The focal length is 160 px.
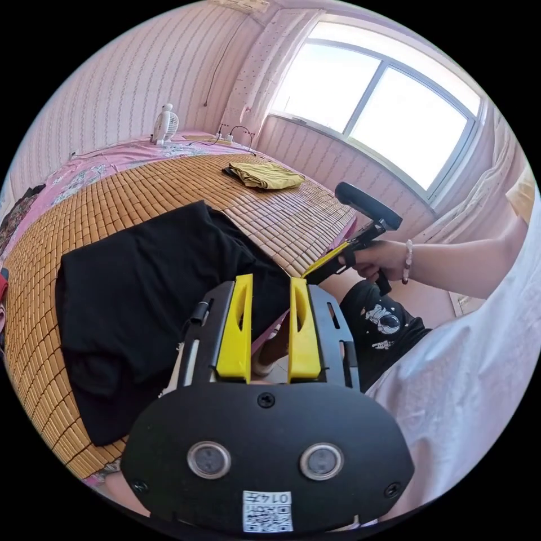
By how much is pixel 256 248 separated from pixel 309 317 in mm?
294

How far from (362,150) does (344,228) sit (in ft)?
3.842

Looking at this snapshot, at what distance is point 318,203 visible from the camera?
27.74 inches

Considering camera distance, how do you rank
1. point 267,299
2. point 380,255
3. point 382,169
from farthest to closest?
point 382,169
point 267,299
point 380,255

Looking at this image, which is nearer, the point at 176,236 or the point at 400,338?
the point at 400,338

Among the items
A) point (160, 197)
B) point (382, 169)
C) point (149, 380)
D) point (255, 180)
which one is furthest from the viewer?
point (382, 169)

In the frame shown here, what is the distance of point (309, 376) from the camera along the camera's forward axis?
0.060 metres

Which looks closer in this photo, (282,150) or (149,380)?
(149,380)

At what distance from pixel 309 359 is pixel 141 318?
0.261m

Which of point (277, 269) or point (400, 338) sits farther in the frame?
point (277, 269)

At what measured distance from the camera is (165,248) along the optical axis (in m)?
0.283

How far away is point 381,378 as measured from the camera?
187mm

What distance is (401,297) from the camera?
1138mm

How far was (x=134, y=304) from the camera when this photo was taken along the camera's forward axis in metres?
0.202

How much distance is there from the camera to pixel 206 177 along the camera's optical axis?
54.8 centimetres

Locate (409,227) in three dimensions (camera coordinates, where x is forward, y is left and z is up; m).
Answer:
(1.140, -1.302, 0.462)

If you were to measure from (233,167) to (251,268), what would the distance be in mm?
564

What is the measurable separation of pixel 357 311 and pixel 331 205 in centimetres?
63.4

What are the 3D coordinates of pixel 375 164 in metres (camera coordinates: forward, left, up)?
(1.058, -0.927, 1.015)

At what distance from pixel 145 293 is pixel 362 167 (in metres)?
1.736

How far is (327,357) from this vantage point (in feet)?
0.216

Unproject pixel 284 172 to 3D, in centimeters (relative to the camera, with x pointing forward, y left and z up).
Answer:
(73.2, -5.9, 54.7)

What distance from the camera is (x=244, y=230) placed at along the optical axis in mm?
407
